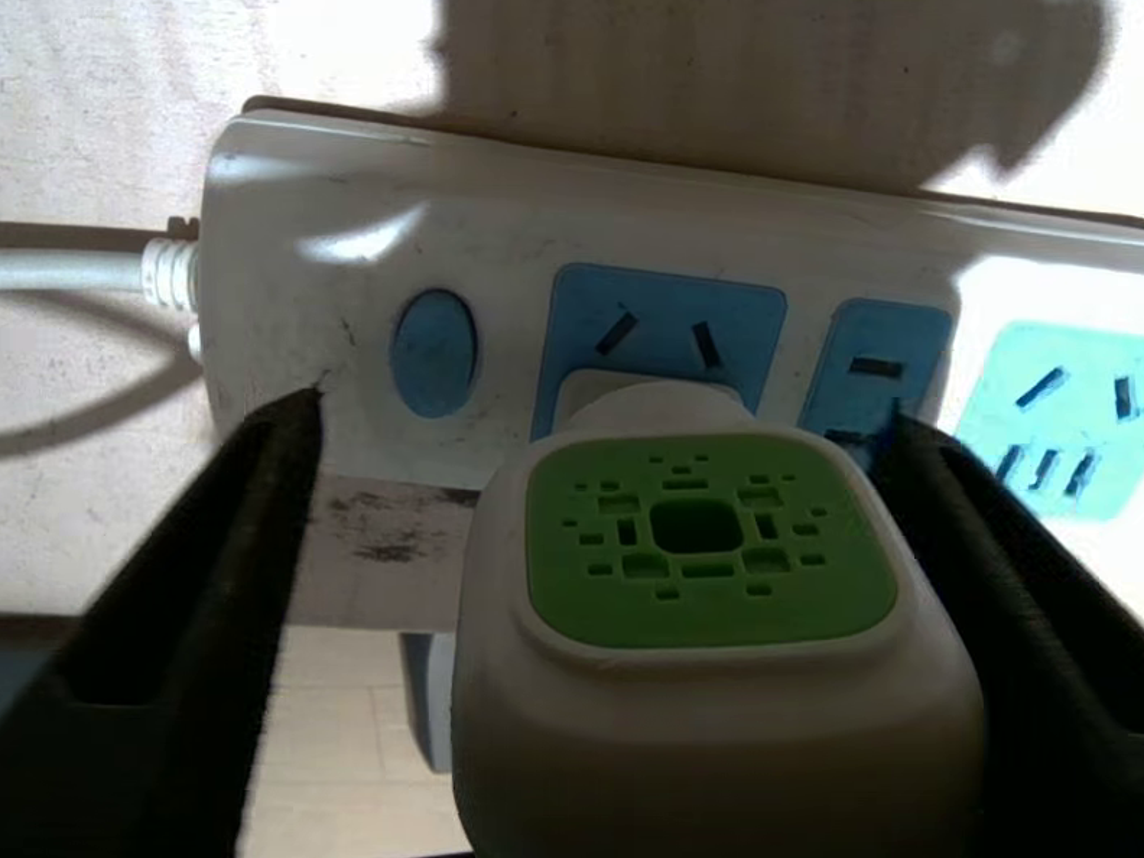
Prompt: From this photo, how wide is the round blue switch seen at (435, 334) (centimetres)?
Response: 1.3 centimeters

